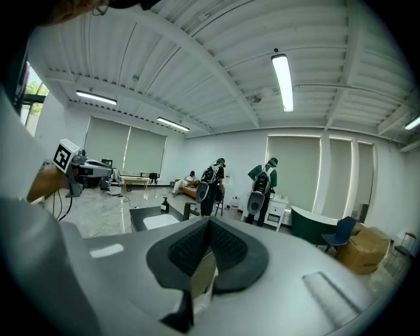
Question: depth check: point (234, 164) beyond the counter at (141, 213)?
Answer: yes

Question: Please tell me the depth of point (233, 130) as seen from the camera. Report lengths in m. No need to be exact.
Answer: 3.56 m

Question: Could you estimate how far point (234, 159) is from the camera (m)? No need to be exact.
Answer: 3.65 m

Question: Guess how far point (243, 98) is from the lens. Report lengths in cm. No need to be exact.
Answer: 189 cm

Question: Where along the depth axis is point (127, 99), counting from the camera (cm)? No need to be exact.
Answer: 222 cm

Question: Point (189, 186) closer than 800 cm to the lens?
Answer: yes

